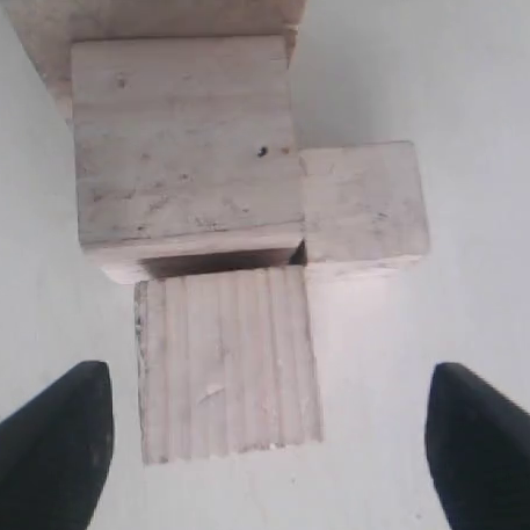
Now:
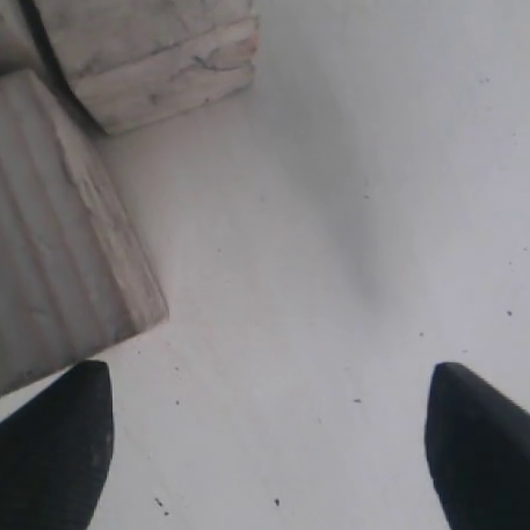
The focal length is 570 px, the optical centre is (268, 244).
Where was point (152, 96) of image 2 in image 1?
[339, 272]
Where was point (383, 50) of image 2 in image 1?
[488, 267]
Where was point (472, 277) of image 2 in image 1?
hidden
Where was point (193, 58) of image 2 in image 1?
[378, 263]
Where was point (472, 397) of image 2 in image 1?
on the gripper
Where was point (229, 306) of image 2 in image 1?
[344, 423]
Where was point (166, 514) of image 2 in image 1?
out of view
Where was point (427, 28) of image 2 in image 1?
[521, 259]
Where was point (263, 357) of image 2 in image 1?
[361, 468]
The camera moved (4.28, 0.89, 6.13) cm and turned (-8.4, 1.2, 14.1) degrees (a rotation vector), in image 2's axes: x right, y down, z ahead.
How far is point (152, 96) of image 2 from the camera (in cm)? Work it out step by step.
In image 1: (339, 272)
Lens distortion: small
Without the rotation = (339, 272) rotated by (8.4, -1.2, -14.1) degrees = (322, 172)
Shift in x = 322 - 152 = 170 px
Pixels from centre = 322 - 268 = 54 px
Depth = (focal length * move right - pixels from centre * move ahead) / shift = (570 * 4.28 - 54 * 6.13) / 170 = (2439.6 - 331.02) / 170 = 2108.58 / 170 = 12.4 cm
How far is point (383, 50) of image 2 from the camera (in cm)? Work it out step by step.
In image 1: (488, 267)
Lens distortion: small
Without the rotation = (488, 267) rotated by (8.4, -1.2, -14.1) degrees = (466, 131)
Shift in x = 466 - 383 = 83 px
Pixels from centre = 466 - 268 = 198 px
Depth = (focal length * move right - pixels from centre * move ahead) / shift = (570 * 4.28 - 198 * 6.13) / 83 = (2439.6 - 1213.74) / 83 = 1225.86 / 83 = 14.8 cm
